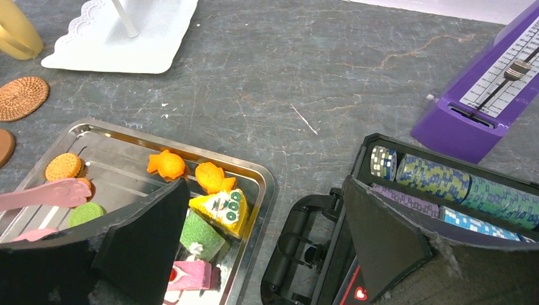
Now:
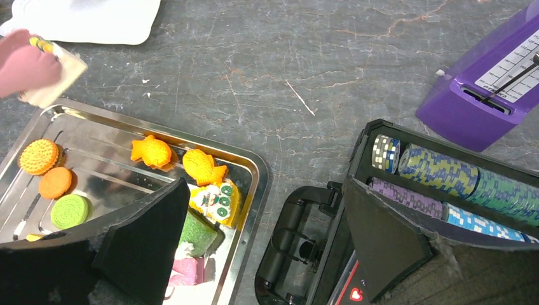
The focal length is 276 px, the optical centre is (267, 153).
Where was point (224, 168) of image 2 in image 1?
[233, 179]
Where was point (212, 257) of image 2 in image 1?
[218, 266]
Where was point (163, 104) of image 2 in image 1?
[179, 124]
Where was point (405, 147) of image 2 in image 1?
[401, 158]
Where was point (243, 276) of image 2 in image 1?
[249, 283]
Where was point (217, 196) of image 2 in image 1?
[226, 201]
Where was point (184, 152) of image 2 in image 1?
[197, 165]
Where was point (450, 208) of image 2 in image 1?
[446, 209]
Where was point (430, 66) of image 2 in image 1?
[421, 93]
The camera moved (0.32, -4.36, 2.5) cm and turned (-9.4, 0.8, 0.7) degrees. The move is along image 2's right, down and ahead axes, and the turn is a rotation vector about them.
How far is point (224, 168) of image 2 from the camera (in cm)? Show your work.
Match in image 1: (233, 179)
Lens distortion: small
Corrected for the turn = (233, 179) rotated by (9.4, -0.8, -0.7) degrees = (229, 134)
Disparity in y = 134 − 168 = -34 px
Pixels from centre = 134 − 153 = -19 px
Depth = (focal length × move down − pixels from centre × move ahead) / disparity = (276 × (-4.36) − (-19) × 2.5) / (-34) = (-1203.36 − (-47.5)) / (-34) = -1155.86 / (-34) = 34.0 cm
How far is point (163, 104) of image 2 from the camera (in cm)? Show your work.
Match in image 1: (179, 124)
Lens distortion: small
Corrected for the turn = (179, 124) rotated by (9.4, -0.8, -0.7) degrees = (171, 78)
Disparity in y = 78 − 104 = -26 px
Pixels from centre = 78 − 153 = -75 px
Depth = (focal length × move down − pixels from centre × move ahead) / disparity = (276 × (-4.36) − (-75) × 2.5) / (-26) = (-1203.36 − (-187.5)) / (-26) = -1015.86 / (-26) = 39.1 cm
